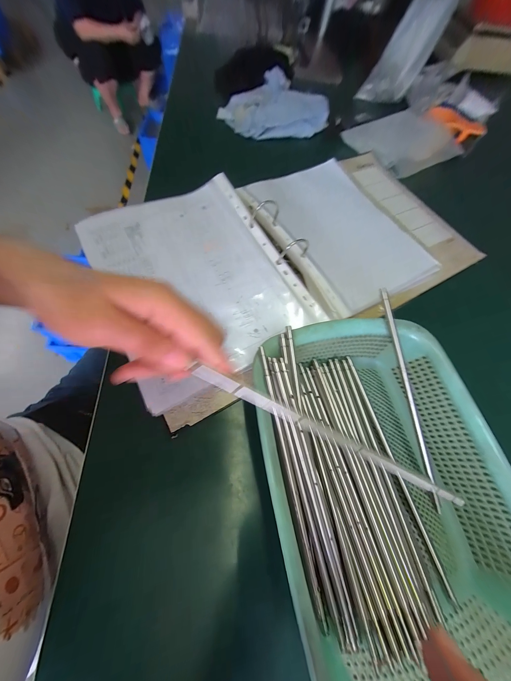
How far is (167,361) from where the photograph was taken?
0.150 meters

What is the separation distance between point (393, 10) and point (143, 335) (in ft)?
4.408

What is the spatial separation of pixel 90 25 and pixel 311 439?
52.59 inches

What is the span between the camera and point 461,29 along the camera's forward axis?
716mm

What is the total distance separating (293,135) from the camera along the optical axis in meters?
0.522

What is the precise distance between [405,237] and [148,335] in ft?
1.536

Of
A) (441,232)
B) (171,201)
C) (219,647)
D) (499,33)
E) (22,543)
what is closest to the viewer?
(22,543)

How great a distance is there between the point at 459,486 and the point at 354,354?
0.173 metres

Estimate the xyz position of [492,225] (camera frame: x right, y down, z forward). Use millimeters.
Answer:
(729, -354, 713)

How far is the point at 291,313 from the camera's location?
305mm

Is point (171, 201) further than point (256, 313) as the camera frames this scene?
Yes

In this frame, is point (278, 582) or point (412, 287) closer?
point (278, 582)

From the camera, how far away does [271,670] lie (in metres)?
0.199

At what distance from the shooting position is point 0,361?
798mm

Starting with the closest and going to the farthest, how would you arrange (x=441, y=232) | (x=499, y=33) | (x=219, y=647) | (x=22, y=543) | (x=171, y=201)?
(x=22, y=543) < (x=219, y=647) < (x=171, y=201) < (x=441, y=232) < (x=499, y=33)

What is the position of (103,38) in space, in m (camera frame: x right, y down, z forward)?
(-0.496, -0.989, 0.759)

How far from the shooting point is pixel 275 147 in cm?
54.0

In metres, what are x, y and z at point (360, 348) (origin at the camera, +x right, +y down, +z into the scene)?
(0.137, 0.011, 0.301)

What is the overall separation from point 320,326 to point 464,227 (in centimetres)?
84.5

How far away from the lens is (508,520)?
8.37 inches

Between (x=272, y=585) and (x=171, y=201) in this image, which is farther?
(x=171, y=201)

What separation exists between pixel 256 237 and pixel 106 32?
0.988 metres

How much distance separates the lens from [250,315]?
0.305 metres
